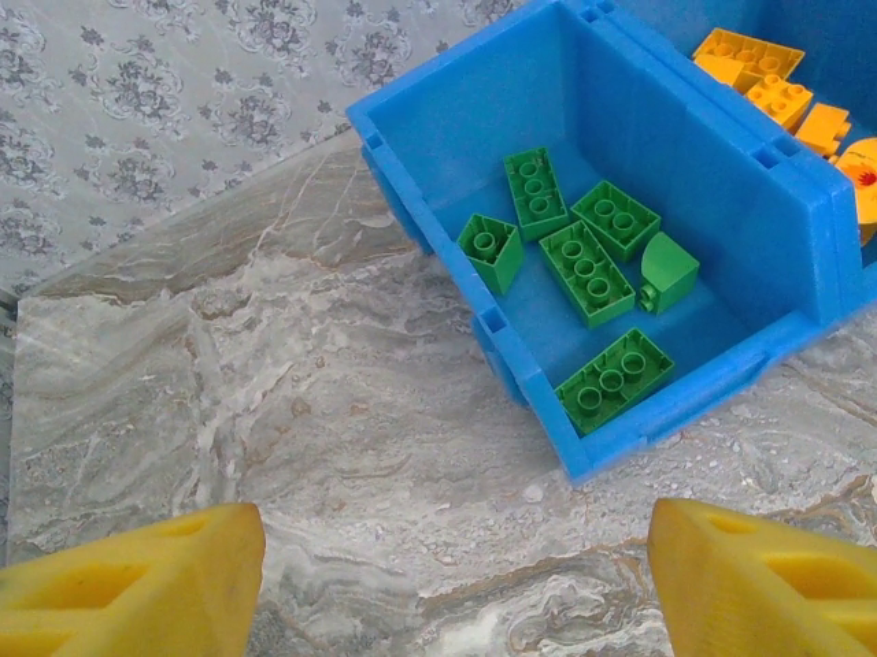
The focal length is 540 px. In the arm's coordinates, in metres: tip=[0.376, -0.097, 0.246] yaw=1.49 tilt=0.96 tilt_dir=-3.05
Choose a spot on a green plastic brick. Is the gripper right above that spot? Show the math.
Green plastic brick: pixel (583, 267)
Where the gripper would land: (554, 587)
Error right in the image ≈ 0.036 m
Error up in the image ≈ 0.183 m
Image right, in the arm's axes = (cos(yaw), sin(yaw)) = (cos(1.49), sin(1.49)) = (0.081, 0.997)
Image up, in the arm's axes = (-sin(yaw), cos(yaw)) = (-0.997, 0.081)
Move = error right * image right + error up * image up = 0.036 * (0.081, 0.997) + 0.183 * (-0.997, 0.081) = (-0.180, 0.051) m
Goal = tip + move = (0.376, -0.097) + (-0.180, 0.051) = (0.196, -0.046) m
Distance to move = sqrt((-0.180)^2 + 0.051^2) = 0.187 m
Lined up (within 0.02 m)? 0.187 >= 0.02, so no
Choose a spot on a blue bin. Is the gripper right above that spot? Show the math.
Blue bin: pixel (580, 78)
Where the gripper would land: (554, 587)
Error right in the image ≈ 0.050 m
Error up in the image ≈ 0.293 m
Image right, in the arm's axes = (cos(yaw), sin(yaw)) = (cos(1.49), sin(1.49)) = (0.081, 0.997)
Image up, in the arm's axes = (-sin(yaw), cos(yaw)) = (-0.997, 0.081)
Move = error right * image right + error up * image up = 0.050 * (0.081, 0.997) + 0.293 * (-0.997, 0.081) = (-0.288, 0.074) m
Goal = tip + move = (0.376, -0.097) + (-0.288, 0.074) = (0.088, -0.023) m
Distance to move = sqrt((-0.288)^2 + 0.074^2) = 0.297 m
Lined up (within 0.02 m)? 0.297 >= 0.02, so no
